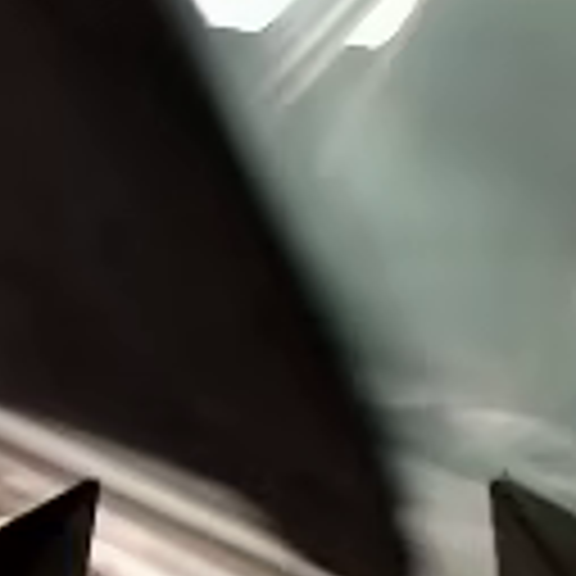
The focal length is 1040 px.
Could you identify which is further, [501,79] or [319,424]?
[319,424]

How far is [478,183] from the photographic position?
0.150 metres

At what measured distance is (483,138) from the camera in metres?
0.143

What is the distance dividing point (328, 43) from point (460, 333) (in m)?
0.059

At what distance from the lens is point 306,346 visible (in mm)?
212

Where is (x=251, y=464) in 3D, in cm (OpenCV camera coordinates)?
(-1.0, 4.7, 27.4)

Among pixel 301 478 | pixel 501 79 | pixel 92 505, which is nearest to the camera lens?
pixel 501 79

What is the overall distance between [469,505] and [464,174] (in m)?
0.100

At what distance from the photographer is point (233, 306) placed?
215 millimetres

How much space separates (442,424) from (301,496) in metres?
0.075

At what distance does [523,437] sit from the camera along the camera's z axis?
0.193m

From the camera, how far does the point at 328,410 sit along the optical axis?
227 millimetres

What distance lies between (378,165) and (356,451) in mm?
94

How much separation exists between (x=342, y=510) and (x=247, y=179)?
0.115 meters

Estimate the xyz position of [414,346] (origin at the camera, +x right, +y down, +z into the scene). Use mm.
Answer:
(23, 11, 191)

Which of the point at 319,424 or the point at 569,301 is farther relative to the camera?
the point at 319,424

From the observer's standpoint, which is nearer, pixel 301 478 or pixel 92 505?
pixel 92 505

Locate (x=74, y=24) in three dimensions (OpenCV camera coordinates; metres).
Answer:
(-0.035, -0.044, 0.173)

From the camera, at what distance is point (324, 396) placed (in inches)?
8.79

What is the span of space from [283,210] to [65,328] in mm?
110

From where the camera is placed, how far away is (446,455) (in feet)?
0.703

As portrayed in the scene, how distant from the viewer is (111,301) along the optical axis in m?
0.244

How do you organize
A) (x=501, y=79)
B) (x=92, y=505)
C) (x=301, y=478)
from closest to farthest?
1. (x=501, y=79)
2. (x=92, y=505)
3. (x=301, y=478)
